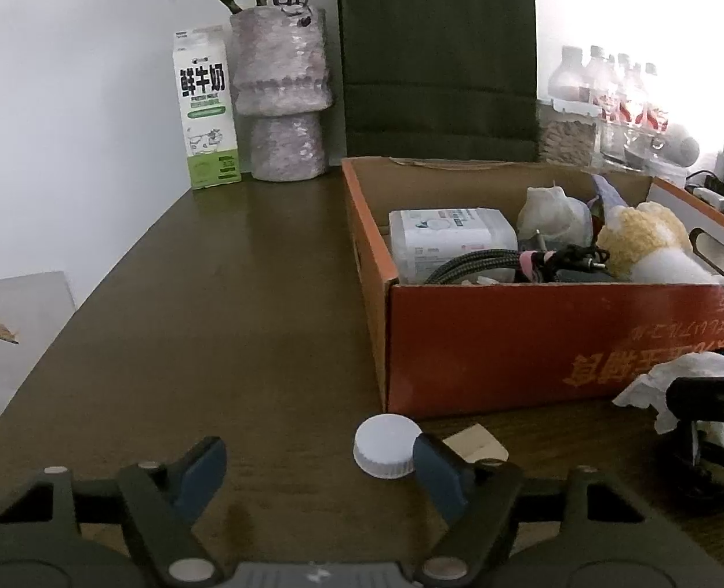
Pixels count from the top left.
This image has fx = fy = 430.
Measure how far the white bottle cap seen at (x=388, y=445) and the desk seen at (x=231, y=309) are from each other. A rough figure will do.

6 in.

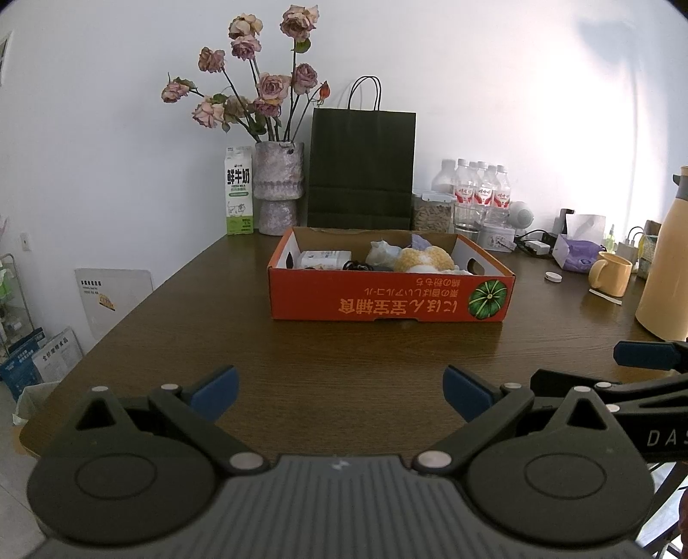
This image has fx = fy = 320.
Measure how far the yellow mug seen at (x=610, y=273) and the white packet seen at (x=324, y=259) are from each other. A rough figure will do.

24 in.

